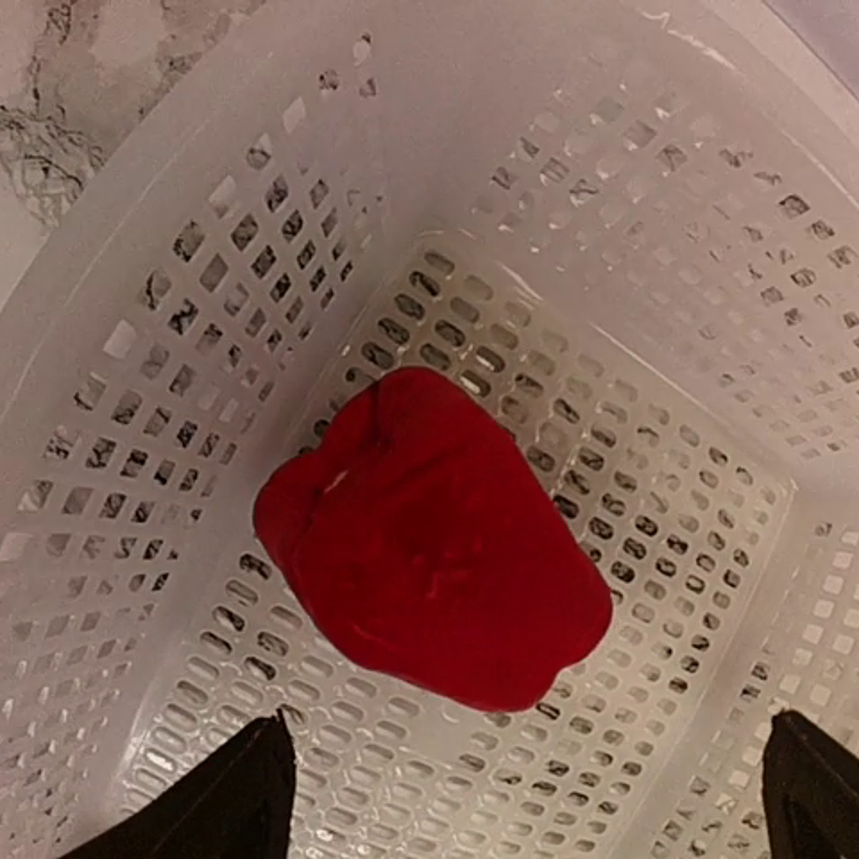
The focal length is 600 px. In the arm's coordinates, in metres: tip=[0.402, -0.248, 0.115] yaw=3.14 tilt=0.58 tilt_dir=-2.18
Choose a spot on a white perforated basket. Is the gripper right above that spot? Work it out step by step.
White perforated basket: at (623, 215)
Where the gripper would land: (461, 676)
Gap right in the picture ≈ 0.054 m
Gap up in the picture ≈ 0.122 m
Picture right, in the arm's axes = (cos(yaw), sin(yaw)) = (cos(3.14), sin(3.14)) = (-1.000, 0.002)
Picture up, in the arm's axes = (-sin(yaw), cos(yaw)) = (-0.002, -1.000)
Move = gap right × picture right + gap up × picture up = 0.054 × (-1.000, 0.002) + 0.122 × (-0.002, -1.000) = (-0.054, -0.122) m
Goal = tip + move = (0.402, -0.248) + (-0.054, -0.122) = (0.348, -0.370) m
Length of the move = √((-0.054)² + (-0.122)²) = 0.133 m
Lined up (within 0.02 m)? 0.133 ≥ 0.02, so no
